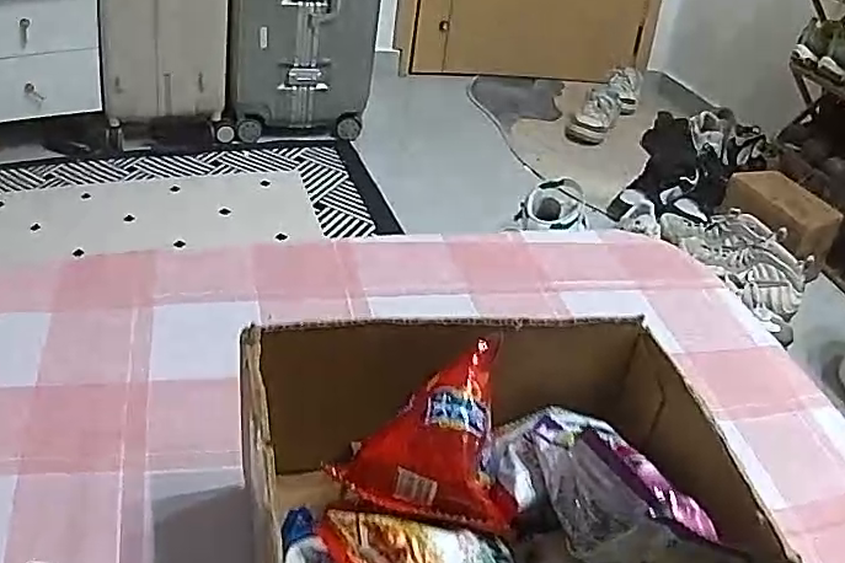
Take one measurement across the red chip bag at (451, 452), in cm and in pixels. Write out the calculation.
Physical size: about 7.2 cm
Edge pixels: (408, 403), (513, 522)
Size in the image = sqrt((513 - 408)^2 + (522 - 403)^2) = 159 px
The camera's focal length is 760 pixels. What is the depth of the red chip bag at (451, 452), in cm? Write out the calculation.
Depth = focal length * physical size / size in the image = 760 * 7.2 / 159 = 34.4 cm
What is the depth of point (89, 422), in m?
0.42
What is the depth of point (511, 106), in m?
2.33
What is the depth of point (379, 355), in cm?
36.2
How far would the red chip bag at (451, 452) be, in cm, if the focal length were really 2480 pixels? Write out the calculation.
Depth = focal length * physical size / size in the image = 2480 * 7.2 / 159 = 112.3 cm
